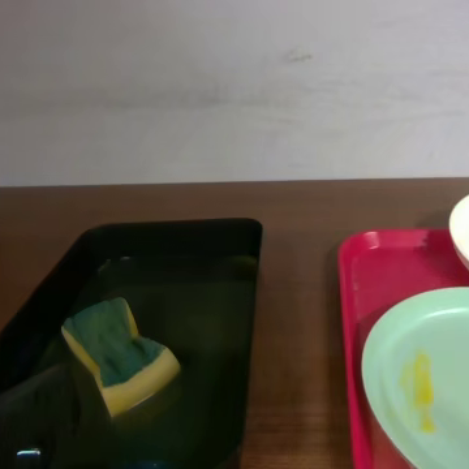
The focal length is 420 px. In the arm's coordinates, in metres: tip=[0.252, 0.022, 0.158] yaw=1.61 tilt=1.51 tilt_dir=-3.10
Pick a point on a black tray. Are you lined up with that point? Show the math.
Black tray: pixel (179, 266)
Going straight down, the gripper lands: below the picture
Offset right in the picture ≈ -0.121 m
Offset up in the picture ≈ 0.301 m
Picture right, in the arm's axes = (cos(yaw), sin(yaw)) = (cos(1.61), sin(1.61)) = (-0.039, 0.999)
Picture up, in the arm's axes = (-sin(yaw), cos(yaw)) = (-0.999, -0.039)
Move = offset right × picture right + offset up × picture up = -0.121 × (-0.039, 0.999) + 0.301 × (-0.999, -0.039) = (-0.296, -0.133) m
Target = tip + move = (0.252, 0.022) + (-0.296, -0.133) = (-0.044, -0.111) m
Length of the move = √((-0.296)² + (-0.133)²) = 0.325 m
Lined up (within 0.02 m)? 0.325 ≥ 0.02, so no
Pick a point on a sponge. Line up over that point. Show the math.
Sponge: pixel (133, 365)
Going straight down, the gripper lands: below the picture
Offset right in the picture ≈ -0.126 m
Offset up in the picture ≈ 0.164 m
Picture right, in the arm's axes = (cos(yaw), sin(yaw)) = (cos(1.61), sin(1.61)) = (-0.039, 0.999)
Picture up, in the arm's axes = (-sin(yaw), cos(yaw)) = (-0.999, -0.039)
Move = offset right × picture right + offset up × picture up = -0.126 × (-0.039, 0.999) + 0.164 × (-0.999, -0.039) = (-0.159, -0.132) m
Target = tip + move = (0.252, 0.022) + (-0.159, -0.132) = (0.093, -0.110) m
Length of the move = √((-0.159)² + (-0.132)²) = 0.207 m
Lined up before the move (within 0.02 m)? 0.207 ≥ 0.02, so no
